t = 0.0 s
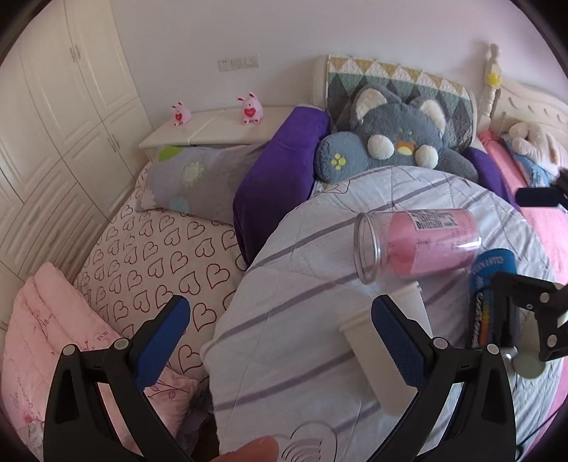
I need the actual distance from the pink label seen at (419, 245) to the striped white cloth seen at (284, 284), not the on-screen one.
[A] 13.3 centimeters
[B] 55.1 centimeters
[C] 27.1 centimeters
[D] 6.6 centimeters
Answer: A
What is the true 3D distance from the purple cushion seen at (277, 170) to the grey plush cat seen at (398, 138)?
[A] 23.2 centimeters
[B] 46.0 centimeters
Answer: B
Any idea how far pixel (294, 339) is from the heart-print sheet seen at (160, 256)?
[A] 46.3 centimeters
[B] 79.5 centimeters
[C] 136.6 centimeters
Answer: B
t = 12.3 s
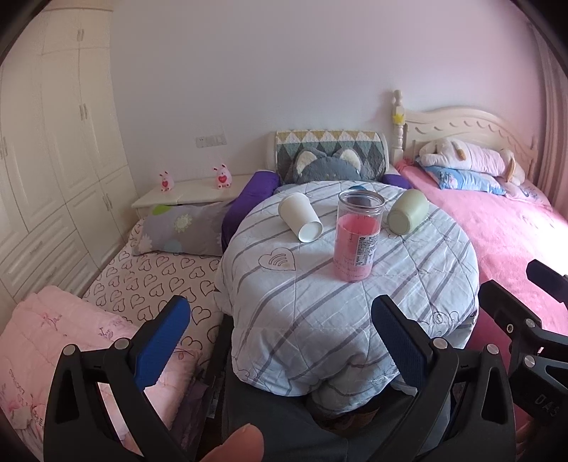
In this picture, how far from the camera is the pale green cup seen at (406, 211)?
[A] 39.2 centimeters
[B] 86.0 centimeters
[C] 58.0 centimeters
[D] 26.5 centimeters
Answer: A
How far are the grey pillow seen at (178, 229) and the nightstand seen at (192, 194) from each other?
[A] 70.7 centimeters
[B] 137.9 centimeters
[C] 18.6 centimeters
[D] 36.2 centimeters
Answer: D
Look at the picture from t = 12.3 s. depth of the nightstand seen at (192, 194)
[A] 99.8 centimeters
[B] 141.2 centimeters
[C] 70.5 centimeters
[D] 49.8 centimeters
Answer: B
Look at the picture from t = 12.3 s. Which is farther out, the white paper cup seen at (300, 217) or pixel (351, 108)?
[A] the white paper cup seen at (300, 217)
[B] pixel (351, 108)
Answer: B
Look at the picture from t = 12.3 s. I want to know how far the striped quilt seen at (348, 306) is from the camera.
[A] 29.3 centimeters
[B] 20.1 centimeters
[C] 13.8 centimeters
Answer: A
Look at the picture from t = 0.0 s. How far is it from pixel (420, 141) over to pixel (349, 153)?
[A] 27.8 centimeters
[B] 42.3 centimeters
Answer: A
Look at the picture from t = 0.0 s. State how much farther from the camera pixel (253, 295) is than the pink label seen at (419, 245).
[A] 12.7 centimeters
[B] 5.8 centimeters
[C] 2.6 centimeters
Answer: B
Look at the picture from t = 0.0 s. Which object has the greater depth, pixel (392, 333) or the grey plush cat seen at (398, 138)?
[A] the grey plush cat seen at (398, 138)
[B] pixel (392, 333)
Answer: A
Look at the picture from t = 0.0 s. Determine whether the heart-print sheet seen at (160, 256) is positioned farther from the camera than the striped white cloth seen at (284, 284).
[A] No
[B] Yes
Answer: B
